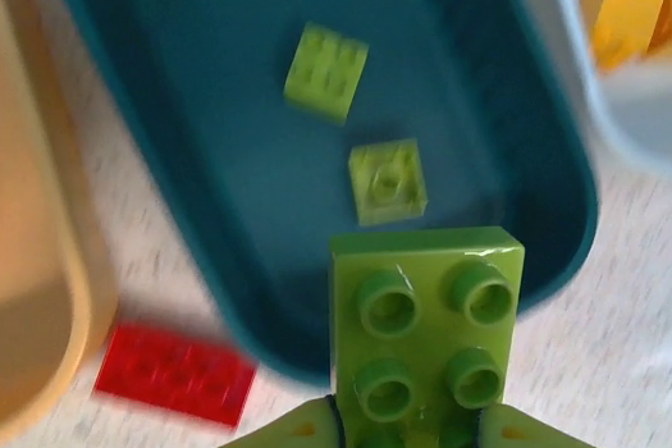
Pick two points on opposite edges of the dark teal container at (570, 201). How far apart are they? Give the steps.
True size ≈ 16.2 cm
Edges: (157, 185), (529, 16)
Size in the image = √((529 − 157)² + (185 − 16)²) = 409 px
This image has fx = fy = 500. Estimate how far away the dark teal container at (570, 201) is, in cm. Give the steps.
Depth = focal length × true size ÷ size in the image = 500 × 16.2 ÷ 409 = 19.8 cm
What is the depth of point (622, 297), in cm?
28.7
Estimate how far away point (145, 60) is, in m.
0.224
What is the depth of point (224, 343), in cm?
24.5
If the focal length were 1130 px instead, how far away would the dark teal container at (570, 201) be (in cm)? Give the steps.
Depth = focal length × true size ÷ size in the image = 1130 × 16.2 ÷ 409 = 44.8 cm
